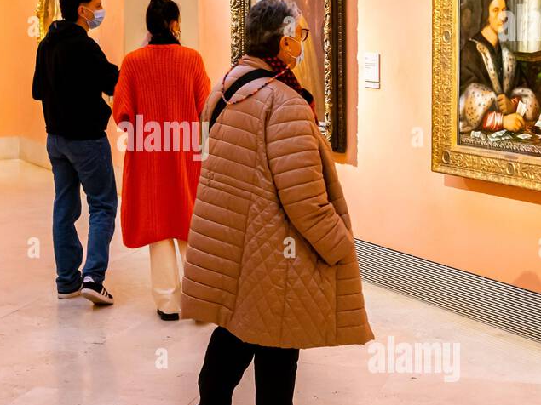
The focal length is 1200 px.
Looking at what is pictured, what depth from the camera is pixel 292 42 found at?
544 cm

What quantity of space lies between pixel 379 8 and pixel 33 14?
9075 mm

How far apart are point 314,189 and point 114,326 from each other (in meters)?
3.46

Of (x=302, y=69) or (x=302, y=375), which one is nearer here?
(x=302, y=375)

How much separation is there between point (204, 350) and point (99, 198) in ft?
5.41

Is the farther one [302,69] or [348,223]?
[302,69]

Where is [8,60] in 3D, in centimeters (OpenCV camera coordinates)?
(-401, -217, 1811)

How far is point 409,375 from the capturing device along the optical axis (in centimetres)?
722

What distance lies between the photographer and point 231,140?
5.32 m

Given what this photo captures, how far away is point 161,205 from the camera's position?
8.20m

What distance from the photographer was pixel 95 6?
8636mm

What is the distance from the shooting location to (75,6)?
8.55m

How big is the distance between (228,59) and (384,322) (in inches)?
156

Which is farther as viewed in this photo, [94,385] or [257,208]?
[94,385]

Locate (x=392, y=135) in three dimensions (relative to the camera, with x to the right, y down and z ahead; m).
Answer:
(0.94, -0.52, 9.44)

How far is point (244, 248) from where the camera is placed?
532 centimetres

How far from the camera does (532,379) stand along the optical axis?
720 cm

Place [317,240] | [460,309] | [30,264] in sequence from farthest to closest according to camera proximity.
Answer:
[30,264], [460,309], [317,240]

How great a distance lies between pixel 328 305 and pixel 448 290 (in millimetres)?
3692

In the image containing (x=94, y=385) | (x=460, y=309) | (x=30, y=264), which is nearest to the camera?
(x=94, y=385)

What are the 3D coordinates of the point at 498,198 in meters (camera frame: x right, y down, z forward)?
(1.55, -0.03, 8.36)

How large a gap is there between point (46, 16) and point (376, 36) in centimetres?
788

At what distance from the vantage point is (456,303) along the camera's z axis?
8796 millimetres
